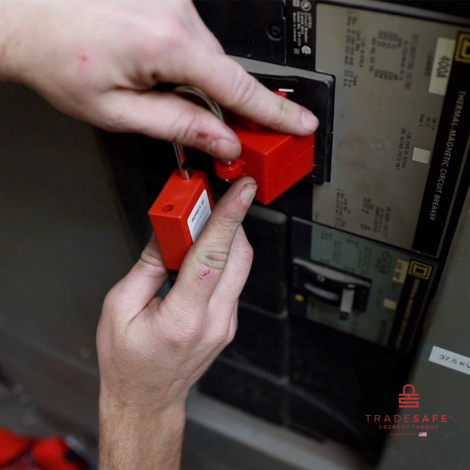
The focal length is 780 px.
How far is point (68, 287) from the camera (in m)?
0.587
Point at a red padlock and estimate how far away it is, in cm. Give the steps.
Position in the image: (182, 201)
Opposite edges: (169, 268), (202, 91)
Size in pixels = √((202 − 169)² + (268 − 91)²) = 180 px
Actual size ≈ 9.2 cm
Distance from the camera = focal length × actual size ÷ size in pixels = 780 × 9.2 ÷ 180 = 39.9 cm
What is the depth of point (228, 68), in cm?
34.7
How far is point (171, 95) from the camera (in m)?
0.363
